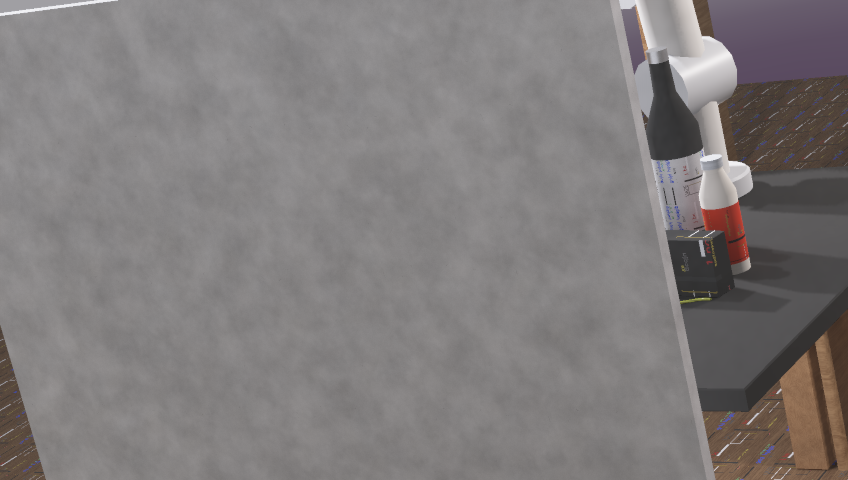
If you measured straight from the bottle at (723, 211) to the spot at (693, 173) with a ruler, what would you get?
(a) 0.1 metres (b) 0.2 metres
a
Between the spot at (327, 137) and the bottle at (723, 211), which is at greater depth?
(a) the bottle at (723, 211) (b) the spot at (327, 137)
a
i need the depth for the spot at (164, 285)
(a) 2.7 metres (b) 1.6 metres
a
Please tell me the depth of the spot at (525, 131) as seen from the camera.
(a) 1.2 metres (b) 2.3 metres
b
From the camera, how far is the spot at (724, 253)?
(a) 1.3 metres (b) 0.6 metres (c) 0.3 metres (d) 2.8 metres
d
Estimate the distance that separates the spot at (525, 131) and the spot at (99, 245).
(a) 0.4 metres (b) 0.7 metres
b
